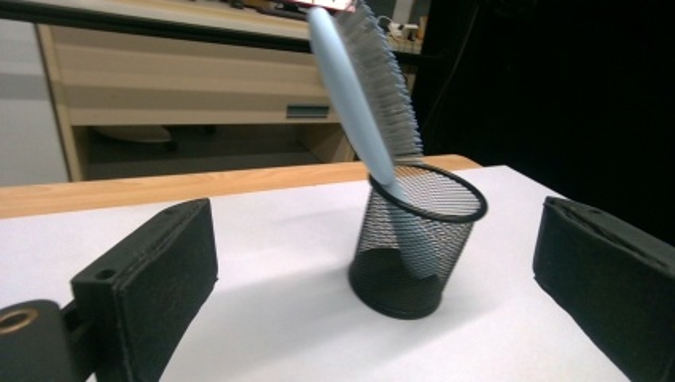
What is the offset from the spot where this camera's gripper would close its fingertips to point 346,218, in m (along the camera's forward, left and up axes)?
(0.269, 0.001, -0.023)

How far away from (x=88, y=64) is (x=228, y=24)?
1.524 ft

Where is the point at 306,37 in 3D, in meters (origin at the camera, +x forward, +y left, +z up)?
(1.329, 0.123, 0.593)

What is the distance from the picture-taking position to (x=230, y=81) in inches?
53.03

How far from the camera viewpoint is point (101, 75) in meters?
1.135

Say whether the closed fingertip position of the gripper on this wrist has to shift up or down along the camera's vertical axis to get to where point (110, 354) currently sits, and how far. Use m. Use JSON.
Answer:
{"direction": "down", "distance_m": 0.020}

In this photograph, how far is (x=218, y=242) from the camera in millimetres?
311

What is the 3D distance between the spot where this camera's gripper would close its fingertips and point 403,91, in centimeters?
11.5

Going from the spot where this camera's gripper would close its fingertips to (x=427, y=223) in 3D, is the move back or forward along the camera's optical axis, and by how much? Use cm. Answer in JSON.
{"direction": "forward", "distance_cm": 11.4}

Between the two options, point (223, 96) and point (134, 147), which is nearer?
point (223, 96)

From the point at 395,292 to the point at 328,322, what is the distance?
0.180 feet

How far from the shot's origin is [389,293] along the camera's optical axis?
264 millimetres

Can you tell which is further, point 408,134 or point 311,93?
point 311,93

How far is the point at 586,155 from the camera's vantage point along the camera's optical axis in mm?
1170

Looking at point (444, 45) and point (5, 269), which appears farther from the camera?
point (444, 45)

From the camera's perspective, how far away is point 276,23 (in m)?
1.330

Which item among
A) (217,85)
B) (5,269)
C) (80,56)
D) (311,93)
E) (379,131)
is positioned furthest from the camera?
(311,93)

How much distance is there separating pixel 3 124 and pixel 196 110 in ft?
1.850

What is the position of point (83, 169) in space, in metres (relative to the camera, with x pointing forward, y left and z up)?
(1.347, 1.002, 0.084)

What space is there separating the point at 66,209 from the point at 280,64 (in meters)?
1.192

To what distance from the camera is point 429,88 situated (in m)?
1.478

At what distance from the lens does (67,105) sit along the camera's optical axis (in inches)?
44.78

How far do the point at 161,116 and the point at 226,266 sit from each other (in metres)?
1.212

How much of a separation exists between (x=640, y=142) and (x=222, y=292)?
50.29 inches

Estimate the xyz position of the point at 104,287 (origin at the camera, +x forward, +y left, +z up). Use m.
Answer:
(0.055, 0.038, -0.015)

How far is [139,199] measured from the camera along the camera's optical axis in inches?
14.83

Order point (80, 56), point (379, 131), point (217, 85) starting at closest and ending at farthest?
point (379, 131), point (80, 56), point (217, 85)
